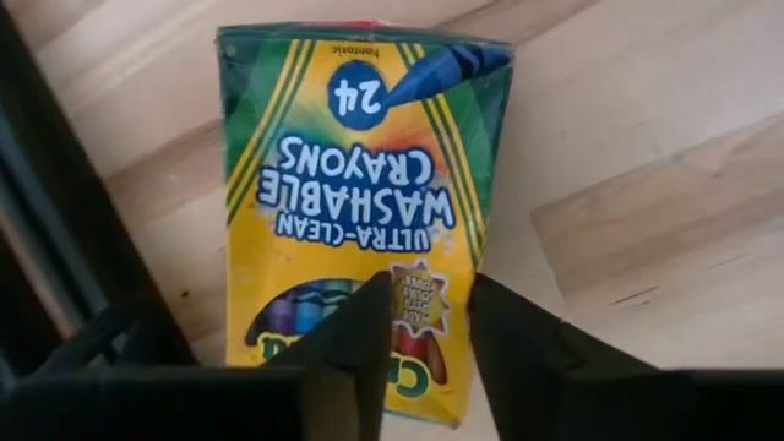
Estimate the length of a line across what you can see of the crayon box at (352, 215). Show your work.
Real size ≈ 6.6 cm
Edges: (227, 199), (484, 233)
Size in pixels = √((484 − 227)² + (233 − 199)²) = 259 px
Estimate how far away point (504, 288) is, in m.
0.091
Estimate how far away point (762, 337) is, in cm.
11.0
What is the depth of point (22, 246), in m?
0.140
